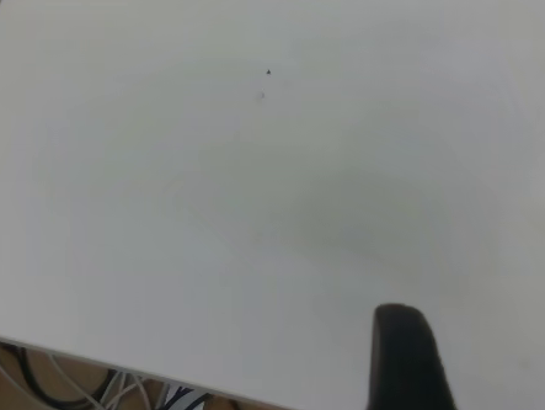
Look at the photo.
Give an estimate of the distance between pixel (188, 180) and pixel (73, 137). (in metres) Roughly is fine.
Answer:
approx. 0.09 m
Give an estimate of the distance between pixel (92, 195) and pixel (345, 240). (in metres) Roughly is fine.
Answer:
approx. 0.18 m
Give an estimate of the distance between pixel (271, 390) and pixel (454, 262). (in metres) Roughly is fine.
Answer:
approx. 0.15 m
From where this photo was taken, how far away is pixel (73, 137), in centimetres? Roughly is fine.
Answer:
approx. 55 cm
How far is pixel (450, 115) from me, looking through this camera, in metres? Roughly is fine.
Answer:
approx. 0.55 m
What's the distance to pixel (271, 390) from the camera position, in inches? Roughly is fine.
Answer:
approx. 18 in
